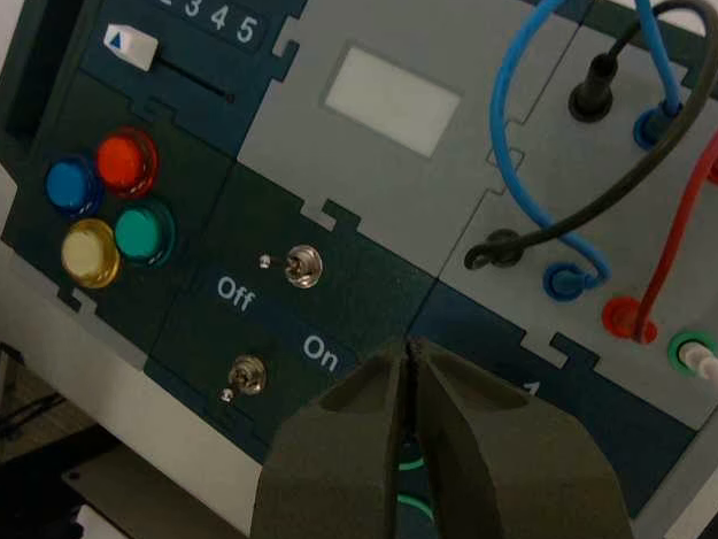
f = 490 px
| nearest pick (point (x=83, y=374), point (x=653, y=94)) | point (x=653, y=94) |
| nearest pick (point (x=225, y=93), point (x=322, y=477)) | point (x=322, y=477) |
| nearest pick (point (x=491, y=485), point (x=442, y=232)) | point (x=491, y=485) |
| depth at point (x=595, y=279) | 160 millimetres |
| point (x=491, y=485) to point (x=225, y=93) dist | 192 millimetres |
